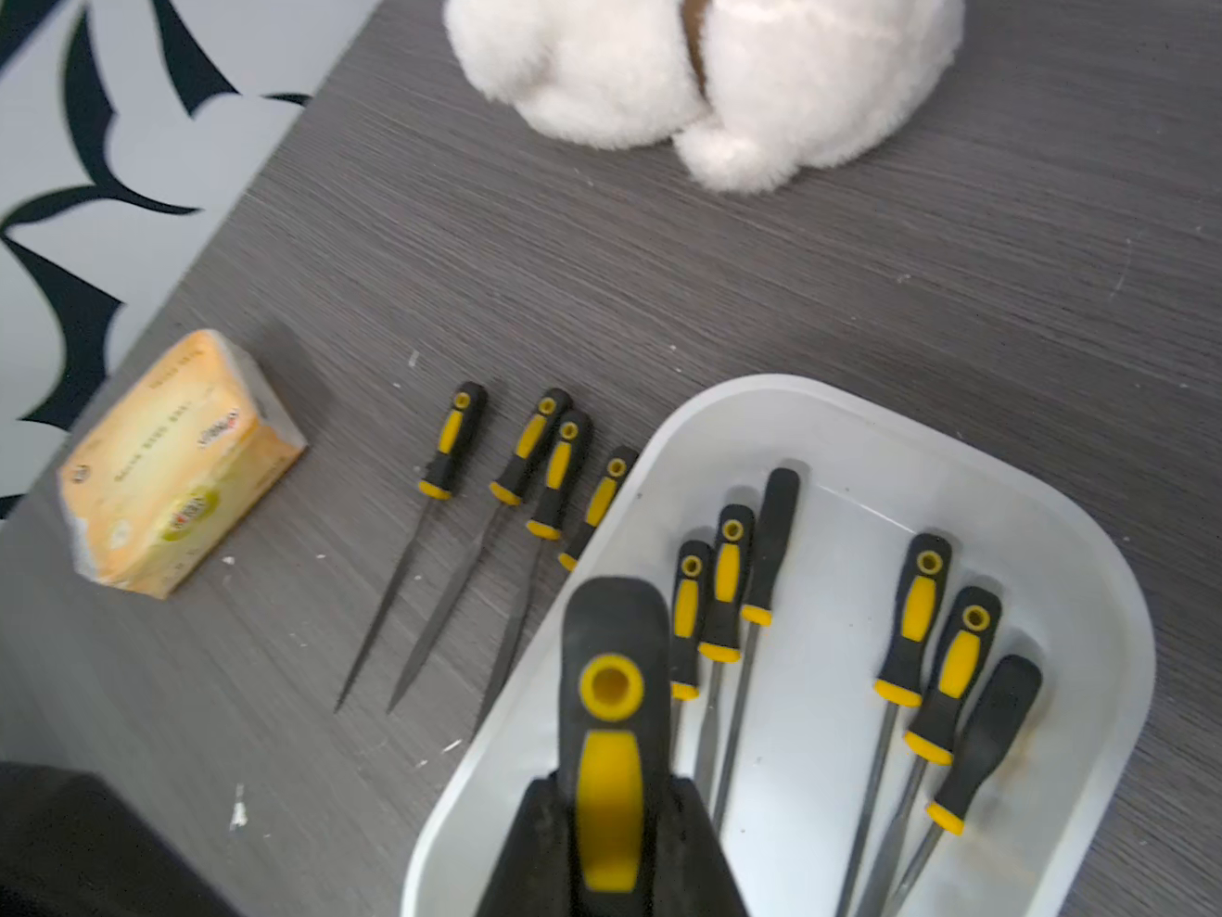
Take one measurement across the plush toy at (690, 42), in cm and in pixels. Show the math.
Real span ≈ 22.8 cm
Edge pixels: (452, 42), (959, 42)
Span in the image = 959 - 452 = 507 px
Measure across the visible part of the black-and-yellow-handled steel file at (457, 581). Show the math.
Real span ≈ 17.6 cm
Edge pixels: (387, 708), (563, 390)
Span in the image = √((563 - 387)² + (708 - 390)²) = 363 px
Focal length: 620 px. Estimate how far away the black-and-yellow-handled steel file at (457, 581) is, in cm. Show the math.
Depth = focal length × real span / span in the image = 620 × 17.6 / 363 = 30.1 cm
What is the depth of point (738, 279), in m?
0.323
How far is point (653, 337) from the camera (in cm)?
33.0
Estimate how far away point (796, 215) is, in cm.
32.3
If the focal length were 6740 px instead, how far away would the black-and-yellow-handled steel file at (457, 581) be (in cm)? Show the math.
Depth = focal length × real span / span in the image = 6740 × 17.6 / 363 = 326.8 cm
